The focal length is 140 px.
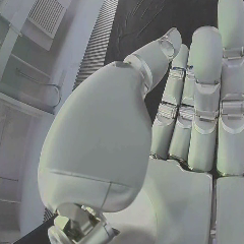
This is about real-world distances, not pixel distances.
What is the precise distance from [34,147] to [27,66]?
777 mm

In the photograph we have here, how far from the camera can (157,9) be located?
2.763 feet

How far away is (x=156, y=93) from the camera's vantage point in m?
0.743

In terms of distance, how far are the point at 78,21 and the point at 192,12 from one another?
1.615 m

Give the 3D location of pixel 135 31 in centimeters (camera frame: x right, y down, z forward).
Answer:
(9.7, -54.0, 94.1)

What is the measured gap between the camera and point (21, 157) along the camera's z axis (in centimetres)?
154.2

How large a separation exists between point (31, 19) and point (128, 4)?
121.6 cm

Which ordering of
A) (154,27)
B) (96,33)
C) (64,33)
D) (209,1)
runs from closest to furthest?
1. (209,1)
2. (154,27)
3. (96,33)
4. (64,33)

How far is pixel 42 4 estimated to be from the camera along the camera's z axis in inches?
52.37

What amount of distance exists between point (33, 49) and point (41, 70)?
0.240 m

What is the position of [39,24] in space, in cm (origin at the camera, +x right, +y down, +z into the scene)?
(-107.5, -89.0, 138.4)

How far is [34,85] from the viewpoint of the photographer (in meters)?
1.526

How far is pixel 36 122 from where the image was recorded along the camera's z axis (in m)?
1.598

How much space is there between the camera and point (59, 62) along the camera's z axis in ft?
5.440

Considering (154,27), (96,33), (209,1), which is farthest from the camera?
(96,33)

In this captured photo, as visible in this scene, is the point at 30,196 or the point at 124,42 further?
the point at 30,196

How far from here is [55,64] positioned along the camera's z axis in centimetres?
164.7

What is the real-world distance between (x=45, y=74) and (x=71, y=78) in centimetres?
37.8

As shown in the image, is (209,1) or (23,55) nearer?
(209,1)

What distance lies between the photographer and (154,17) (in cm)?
85.2

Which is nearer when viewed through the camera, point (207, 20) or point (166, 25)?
point (207, 20)

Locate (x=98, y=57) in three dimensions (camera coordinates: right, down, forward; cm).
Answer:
(-22.5, -45.8, 118.5)

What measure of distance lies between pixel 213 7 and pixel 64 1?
1.847 m
